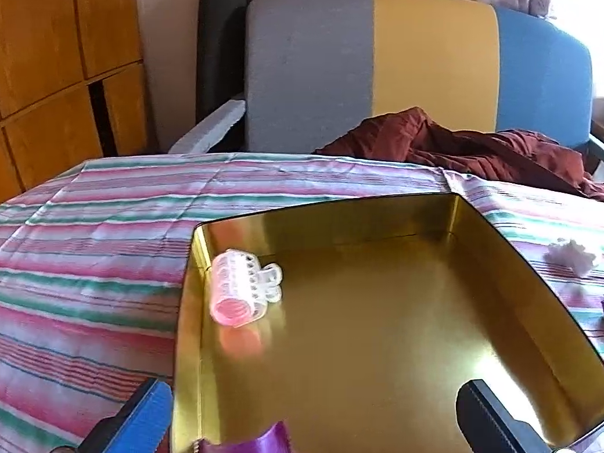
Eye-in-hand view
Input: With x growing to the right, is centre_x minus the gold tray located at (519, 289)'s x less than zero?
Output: Yes
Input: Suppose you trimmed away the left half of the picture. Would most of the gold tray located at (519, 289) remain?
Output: Yes
